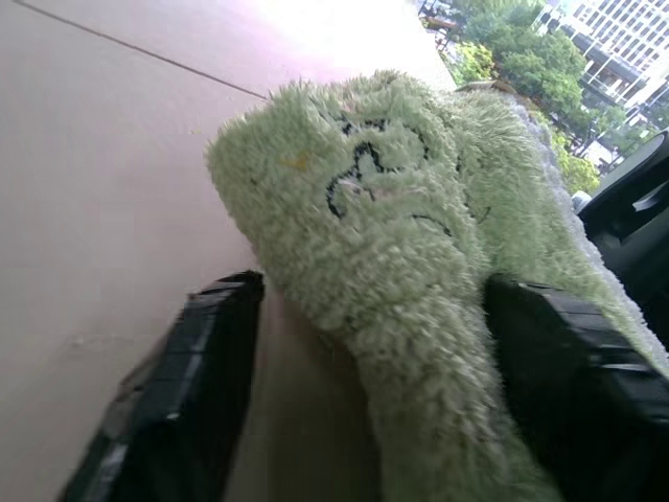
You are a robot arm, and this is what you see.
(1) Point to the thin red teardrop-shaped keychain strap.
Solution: Not in the image.
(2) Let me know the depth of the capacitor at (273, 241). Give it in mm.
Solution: Not in this picture.
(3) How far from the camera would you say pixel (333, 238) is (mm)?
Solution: 78
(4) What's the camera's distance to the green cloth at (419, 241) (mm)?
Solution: 79
